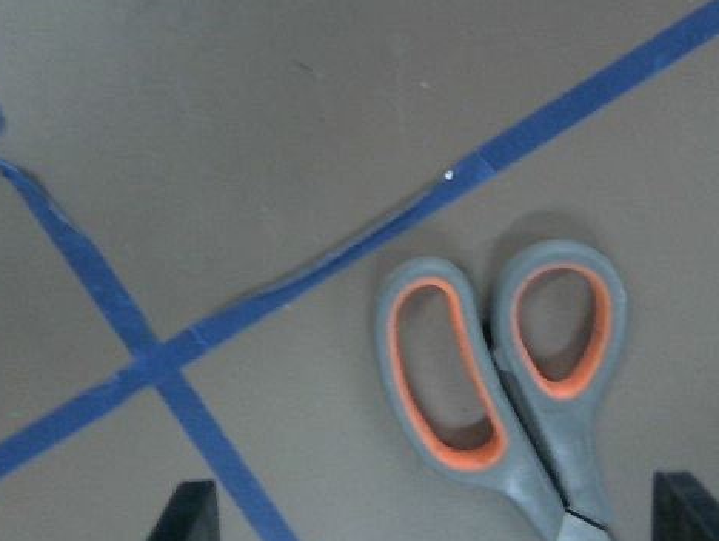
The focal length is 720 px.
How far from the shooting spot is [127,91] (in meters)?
0.21

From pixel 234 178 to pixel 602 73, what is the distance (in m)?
0.12

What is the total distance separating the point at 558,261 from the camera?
0.709ft

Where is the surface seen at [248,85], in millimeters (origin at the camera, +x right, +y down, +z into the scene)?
(-33, -55, 210)

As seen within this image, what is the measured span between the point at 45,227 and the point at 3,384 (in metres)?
0.05

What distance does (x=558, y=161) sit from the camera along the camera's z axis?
215 mm

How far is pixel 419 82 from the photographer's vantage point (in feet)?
0.69

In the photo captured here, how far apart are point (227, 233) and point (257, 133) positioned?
0.03 m

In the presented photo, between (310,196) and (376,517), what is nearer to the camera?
(310,196)

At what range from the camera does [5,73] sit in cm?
20.9

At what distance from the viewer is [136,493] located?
0.23 m

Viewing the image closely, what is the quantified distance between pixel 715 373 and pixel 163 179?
0.18 meters

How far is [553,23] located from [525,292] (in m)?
0.08

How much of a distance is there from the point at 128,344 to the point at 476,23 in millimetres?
144

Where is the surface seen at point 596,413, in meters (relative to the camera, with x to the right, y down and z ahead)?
(0.076, 0.046, 0.230)

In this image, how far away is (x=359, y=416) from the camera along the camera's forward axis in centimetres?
23.0

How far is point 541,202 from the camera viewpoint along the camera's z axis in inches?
8.55

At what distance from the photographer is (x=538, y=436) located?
0.738 ft

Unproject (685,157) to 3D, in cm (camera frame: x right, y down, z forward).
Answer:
(10.0, -3.4, 21.5)
